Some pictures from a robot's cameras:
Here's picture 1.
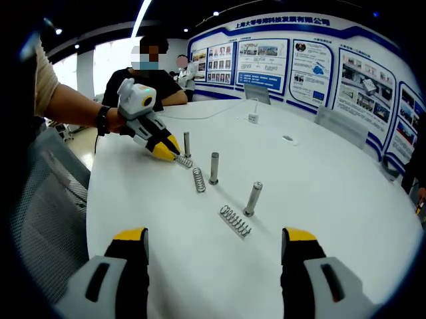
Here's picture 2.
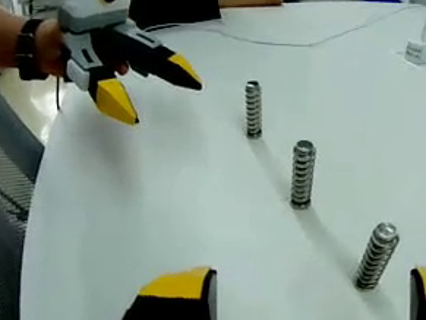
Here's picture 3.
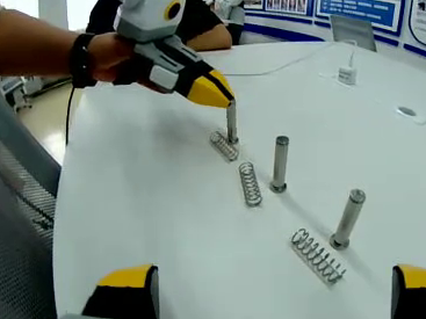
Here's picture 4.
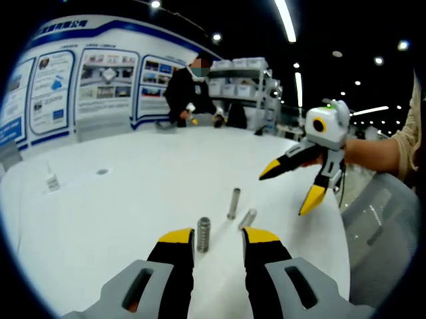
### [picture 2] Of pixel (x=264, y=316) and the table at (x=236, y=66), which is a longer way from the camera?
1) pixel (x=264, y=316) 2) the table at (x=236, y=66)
2)

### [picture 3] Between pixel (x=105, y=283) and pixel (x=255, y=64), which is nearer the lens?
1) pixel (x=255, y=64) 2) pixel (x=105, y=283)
2)

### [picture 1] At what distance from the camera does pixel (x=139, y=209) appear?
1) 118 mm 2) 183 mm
2)

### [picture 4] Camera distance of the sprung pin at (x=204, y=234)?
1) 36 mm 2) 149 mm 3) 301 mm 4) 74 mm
2)

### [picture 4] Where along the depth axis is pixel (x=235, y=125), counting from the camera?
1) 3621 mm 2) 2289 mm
2)

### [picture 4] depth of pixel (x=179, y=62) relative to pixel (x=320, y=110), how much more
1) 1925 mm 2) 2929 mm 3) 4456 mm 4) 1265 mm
1)

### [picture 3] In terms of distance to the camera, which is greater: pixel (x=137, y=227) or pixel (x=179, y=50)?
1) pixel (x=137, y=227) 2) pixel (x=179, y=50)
2)

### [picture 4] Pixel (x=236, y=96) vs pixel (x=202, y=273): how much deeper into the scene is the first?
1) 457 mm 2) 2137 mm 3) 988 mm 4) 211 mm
2)

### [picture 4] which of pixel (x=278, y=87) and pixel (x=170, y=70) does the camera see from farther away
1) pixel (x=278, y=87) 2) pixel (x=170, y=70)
1)

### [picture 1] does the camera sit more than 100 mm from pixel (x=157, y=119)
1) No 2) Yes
2)

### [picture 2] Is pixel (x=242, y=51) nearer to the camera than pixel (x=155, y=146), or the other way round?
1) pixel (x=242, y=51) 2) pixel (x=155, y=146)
2)

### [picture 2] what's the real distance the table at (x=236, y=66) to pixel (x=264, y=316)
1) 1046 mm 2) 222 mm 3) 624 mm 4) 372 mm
4)

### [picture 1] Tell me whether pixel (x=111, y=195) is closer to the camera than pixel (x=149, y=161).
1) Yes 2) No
1)

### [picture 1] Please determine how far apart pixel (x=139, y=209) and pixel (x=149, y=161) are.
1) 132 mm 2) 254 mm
1)

